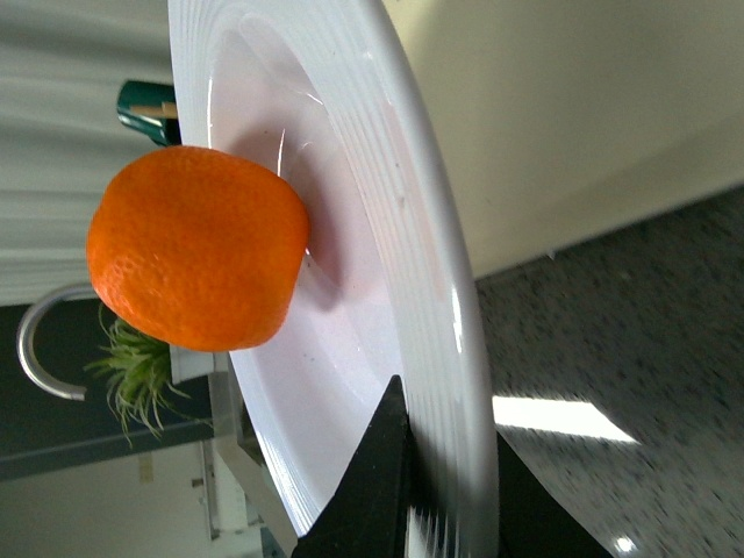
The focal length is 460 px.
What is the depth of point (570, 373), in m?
0.181
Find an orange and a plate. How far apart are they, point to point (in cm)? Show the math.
Orange: at (194, 249), depth: about 13.3 cm
Plate: at (378, 324), depth: about 15.2 cm
Difference across the image: about 5.8 cm
Depth difference = 15.2 - 13.3 = 1.9 cm
Distance = sqrt(difference across the image^2 + depth difference^2) = sqrt(5.8^2 + 1.9^2) = 6.1 cm
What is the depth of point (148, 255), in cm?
13.0
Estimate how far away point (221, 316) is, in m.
0.141
